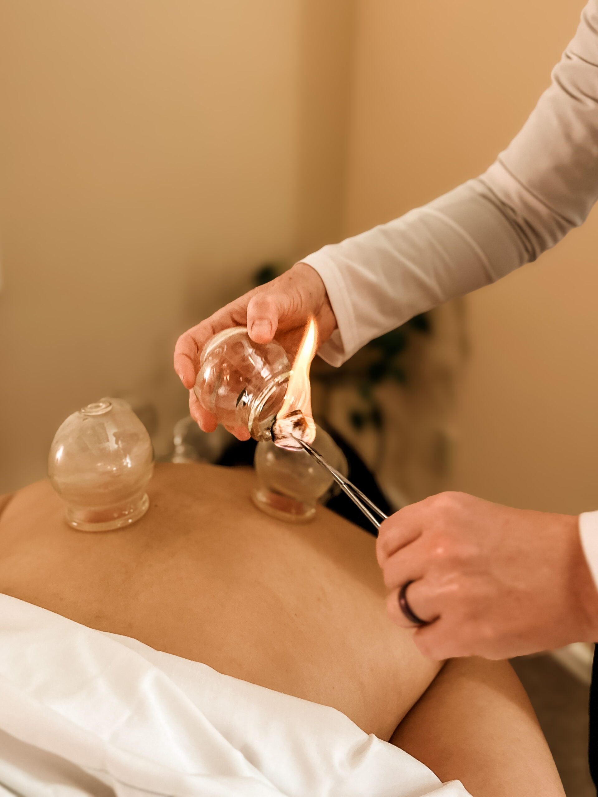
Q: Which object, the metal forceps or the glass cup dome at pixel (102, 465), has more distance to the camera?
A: the glass cup dome
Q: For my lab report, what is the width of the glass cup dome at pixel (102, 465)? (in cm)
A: 7.4cm
